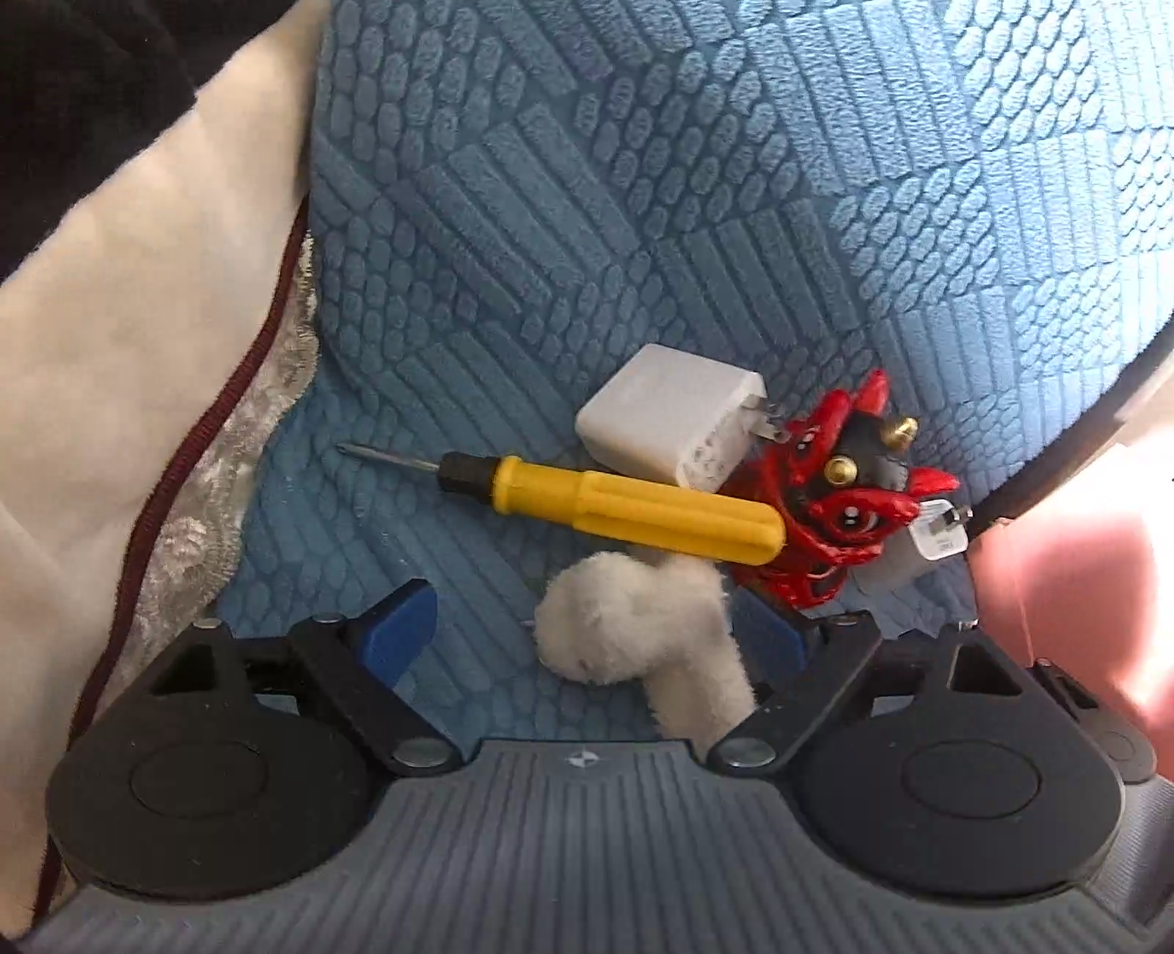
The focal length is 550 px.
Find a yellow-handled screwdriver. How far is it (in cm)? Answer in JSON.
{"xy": [624, 503], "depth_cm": 17.7}
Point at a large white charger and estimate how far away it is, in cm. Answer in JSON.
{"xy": [676, 426], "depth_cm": 18.8}
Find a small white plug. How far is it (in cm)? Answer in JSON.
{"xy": [940, 536], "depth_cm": 21.3}
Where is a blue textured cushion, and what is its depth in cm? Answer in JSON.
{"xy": [588, 221], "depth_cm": 16.4}
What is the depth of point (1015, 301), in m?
0.165
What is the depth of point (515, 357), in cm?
20.1
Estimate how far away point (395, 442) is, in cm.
20.3
